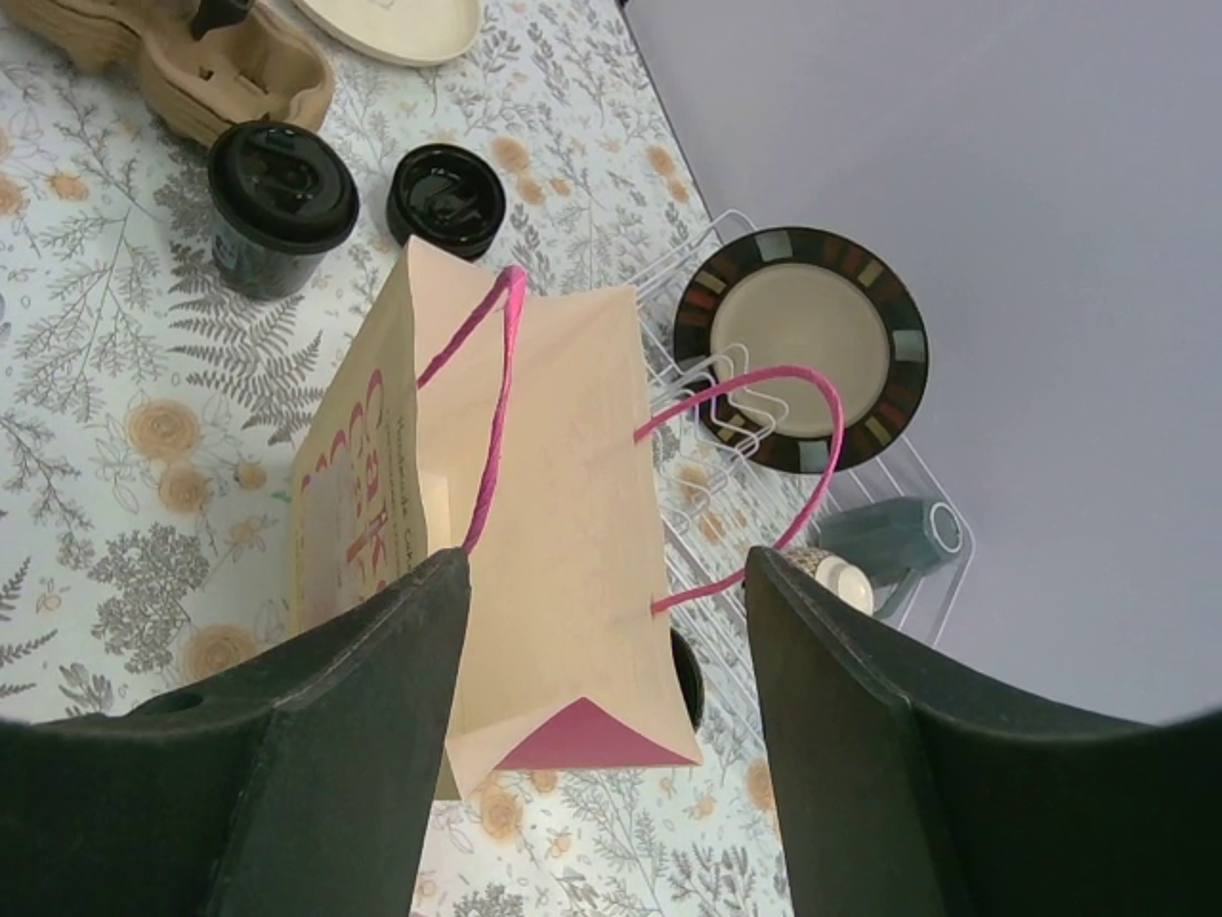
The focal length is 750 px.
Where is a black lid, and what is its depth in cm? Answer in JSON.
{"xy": [447, 195], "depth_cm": 60.2}
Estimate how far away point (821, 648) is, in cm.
9.5
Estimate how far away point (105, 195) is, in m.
0.493
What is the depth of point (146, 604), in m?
0.429
